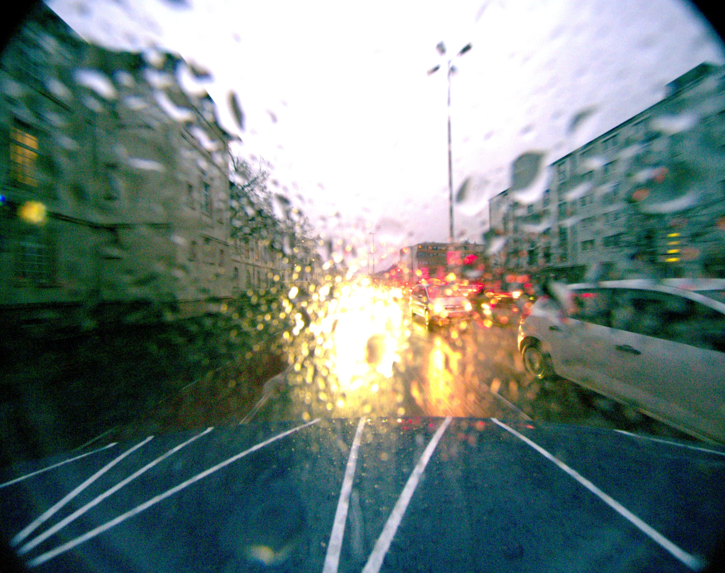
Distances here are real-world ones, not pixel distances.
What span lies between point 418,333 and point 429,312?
1382 mm

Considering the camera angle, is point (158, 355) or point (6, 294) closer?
point (158, 355)

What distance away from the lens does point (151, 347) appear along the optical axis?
7428 millimetres

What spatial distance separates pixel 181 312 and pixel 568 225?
43.3m

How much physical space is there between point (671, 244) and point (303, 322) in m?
25.5

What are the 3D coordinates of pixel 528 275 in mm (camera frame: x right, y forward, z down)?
(26753, 41434, -2317)

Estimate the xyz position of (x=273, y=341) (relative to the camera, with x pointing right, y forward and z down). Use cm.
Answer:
(-297, 842, 171)

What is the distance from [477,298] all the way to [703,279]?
837 inches

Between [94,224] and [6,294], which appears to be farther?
[94,224]

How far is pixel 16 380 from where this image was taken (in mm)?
4796

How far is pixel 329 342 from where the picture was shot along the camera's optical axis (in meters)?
7.88

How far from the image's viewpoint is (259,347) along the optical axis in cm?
766

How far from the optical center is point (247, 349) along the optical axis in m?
7.48

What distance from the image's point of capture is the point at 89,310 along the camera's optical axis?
1202cm

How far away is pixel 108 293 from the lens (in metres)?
12.5

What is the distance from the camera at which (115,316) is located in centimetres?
1239

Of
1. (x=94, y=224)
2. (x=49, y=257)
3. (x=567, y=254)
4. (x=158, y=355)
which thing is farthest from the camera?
(x=567, y=254)

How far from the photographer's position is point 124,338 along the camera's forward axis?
8910 millimetres

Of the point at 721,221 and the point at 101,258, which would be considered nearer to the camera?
the point at 101,258

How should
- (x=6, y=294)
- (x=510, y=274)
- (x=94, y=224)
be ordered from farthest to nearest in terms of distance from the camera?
(x=510, y=274) → (x=94, y=224) → (x=6, y=294)

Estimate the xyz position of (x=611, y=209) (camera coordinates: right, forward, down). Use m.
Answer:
(27.91, 28.75, -8.96)

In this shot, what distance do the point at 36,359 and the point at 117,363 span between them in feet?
7.49

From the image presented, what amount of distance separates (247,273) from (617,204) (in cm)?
4333
